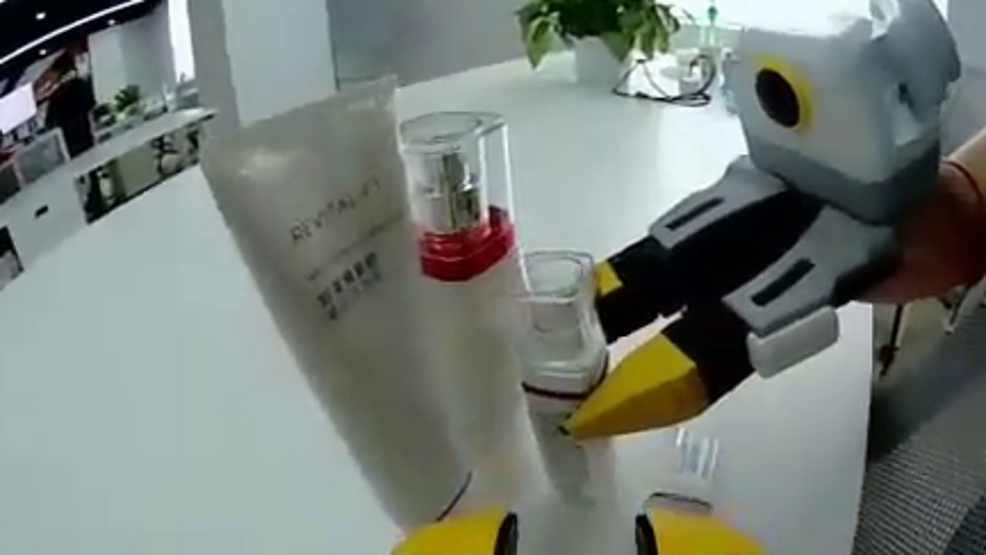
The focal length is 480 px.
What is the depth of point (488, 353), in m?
0.179
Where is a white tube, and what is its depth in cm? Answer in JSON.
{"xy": [308, 189], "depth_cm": 10.0}
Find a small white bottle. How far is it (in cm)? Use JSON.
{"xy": [561, 344], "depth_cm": 15.6}
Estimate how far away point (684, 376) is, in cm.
14.6
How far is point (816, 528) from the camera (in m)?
0.189
